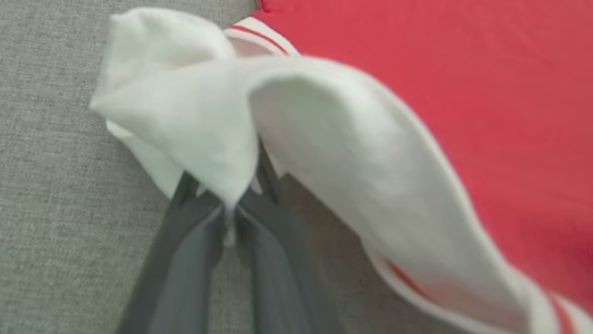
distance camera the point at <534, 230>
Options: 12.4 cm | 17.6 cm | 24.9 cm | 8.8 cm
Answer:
17.6 cm
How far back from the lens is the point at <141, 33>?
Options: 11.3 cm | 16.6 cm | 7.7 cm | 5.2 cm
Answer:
7.7 cm
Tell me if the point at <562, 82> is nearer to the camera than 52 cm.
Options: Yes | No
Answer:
Yes
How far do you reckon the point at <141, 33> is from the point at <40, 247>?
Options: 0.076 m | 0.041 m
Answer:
0.076 m
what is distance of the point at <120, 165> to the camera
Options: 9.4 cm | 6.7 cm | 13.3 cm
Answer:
13.3 cm
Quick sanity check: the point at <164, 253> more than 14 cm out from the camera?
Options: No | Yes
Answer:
No
